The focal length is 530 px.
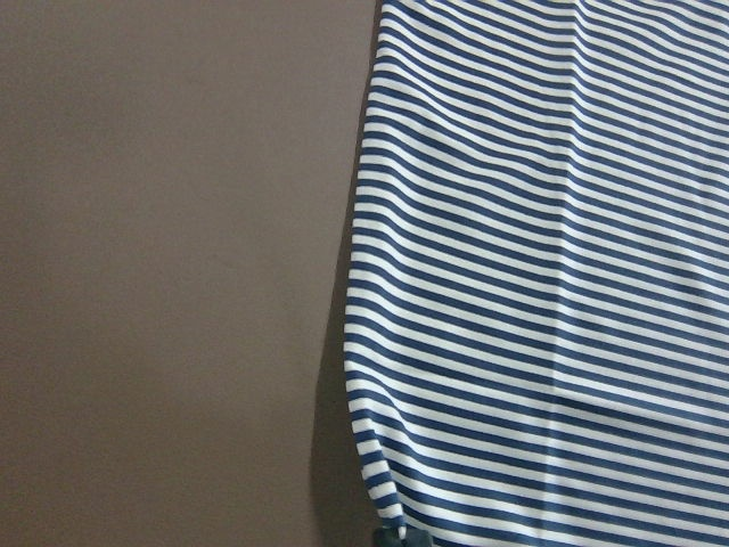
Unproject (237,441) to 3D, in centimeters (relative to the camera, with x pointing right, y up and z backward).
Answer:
(-4.1, -5.3, -17.1)

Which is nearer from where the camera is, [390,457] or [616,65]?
[390,457]

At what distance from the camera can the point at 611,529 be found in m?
0.193

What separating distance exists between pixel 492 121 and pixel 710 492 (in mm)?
171

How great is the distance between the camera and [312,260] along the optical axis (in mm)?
188

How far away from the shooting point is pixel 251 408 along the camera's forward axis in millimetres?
174

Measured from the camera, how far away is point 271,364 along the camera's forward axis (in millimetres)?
178

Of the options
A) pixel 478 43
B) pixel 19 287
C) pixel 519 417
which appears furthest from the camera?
pixel 478 43

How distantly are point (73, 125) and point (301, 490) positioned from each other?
14.3 centimetres

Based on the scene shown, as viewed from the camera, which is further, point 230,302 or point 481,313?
point 481,313

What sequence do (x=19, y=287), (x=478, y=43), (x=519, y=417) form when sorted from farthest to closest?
(x=478, y=43), (x=519, y=417), (x=19, y=287)

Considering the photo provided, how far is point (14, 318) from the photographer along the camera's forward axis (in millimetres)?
163

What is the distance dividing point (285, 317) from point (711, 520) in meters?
0.182

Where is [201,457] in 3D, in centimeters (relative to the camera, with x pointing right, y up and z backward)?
(-5.2, -5.7, -16.8)

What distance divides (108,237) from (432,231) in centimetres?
11.3

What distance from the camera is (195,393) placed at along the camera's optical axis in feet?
0.561

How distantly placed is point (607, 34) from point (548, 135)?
0.213ft

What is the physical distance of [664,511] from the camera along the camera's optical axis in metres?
0.200

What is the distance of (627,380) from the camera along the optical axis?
20.8 cm

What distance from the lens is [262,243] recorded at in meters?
0.185

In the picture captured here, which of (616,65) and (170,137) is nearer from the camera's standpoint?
(170,137)

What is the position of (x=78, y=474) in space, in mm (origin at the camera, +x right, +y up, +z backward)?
(-87, -60, -159)

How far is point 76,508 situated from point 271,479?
0.058 metres
